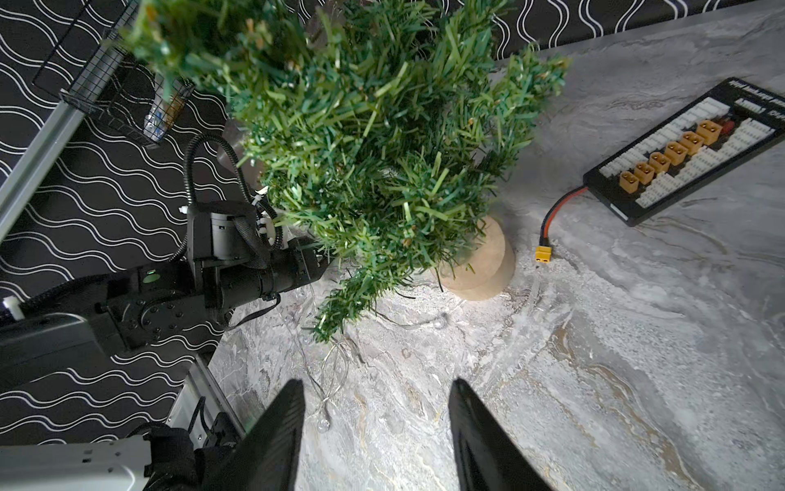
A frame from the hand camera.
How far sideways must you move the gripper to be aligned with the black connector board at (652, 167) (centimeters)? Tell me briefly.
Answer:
That's 26.2 centimetres right.
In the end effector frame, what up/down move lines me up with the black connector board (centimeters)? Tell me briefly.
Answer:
Approximately 2.8 centimetres up.
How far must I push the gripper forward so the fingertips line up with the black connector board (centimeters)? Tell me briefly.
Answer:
It's 20.7 centimetres.
